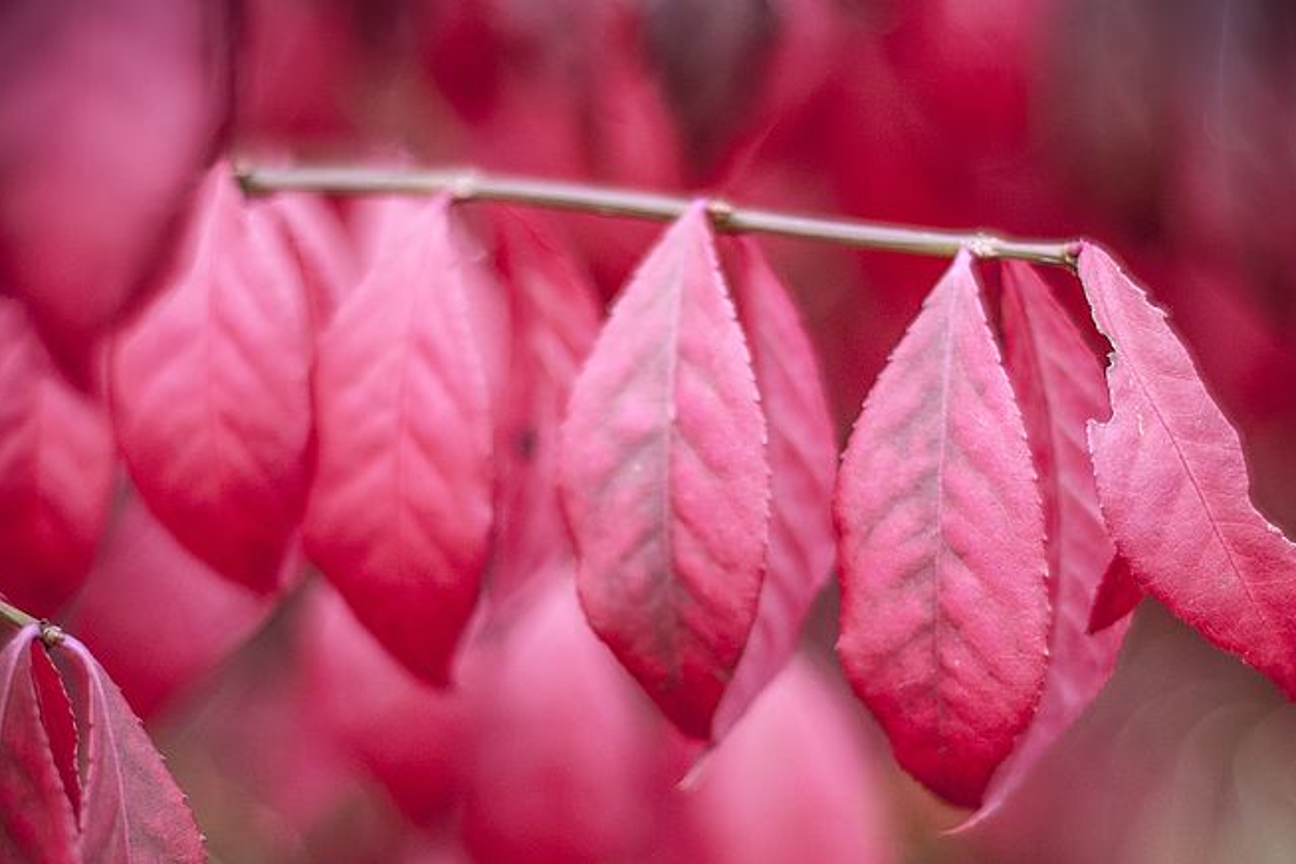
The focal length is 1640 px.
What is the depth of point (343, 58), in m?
0.206
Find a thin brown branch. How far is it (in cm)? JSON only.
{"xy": [648, 209], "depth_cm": 15.5}
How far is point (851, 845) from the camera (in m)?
0.187
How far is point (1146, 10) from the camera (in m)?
0.184
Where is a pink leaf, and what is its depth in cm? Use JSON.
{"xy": [944, 549], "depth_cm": 13.2}
